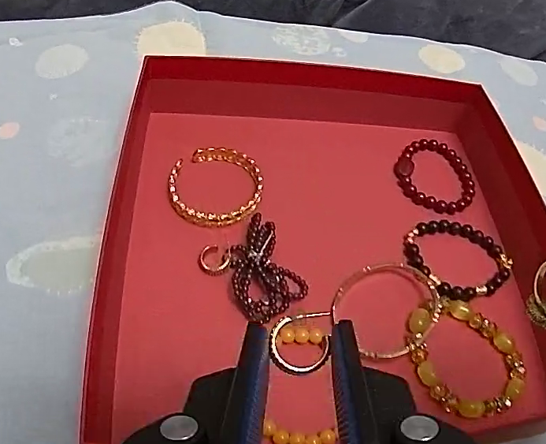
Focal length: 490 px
Give me the depth of the red tray near (109, 264).
A: 212 millimeters B: 99 millimeters C: 46 millimeters D: 454 millimeters
A
Range to the spot at (304, 129)?
A: 689 millimeters B: 339 millimeters C: 1400 millimeters
B
Depth reading at the spot at (176, 339)?
A: 233 millimeters B: 440 millimeters C: 123 millimeters D: 831 millimeters
A
In this picture, how far from the camera is the spot at (100, 356)?
A: 480 millimeters B: 189 millimeters C: 766 millimeters D: 301 millimeters
B
Which object has the greater depth, the spot at (415, 220) or the spot at (147, 15)?
A: the spot at (415, 220) B: the spot at (147, 15)
B
Would you say the spot at (214, 229) sits under 500 millimeters away from the camera?
A: No B: Yes
B
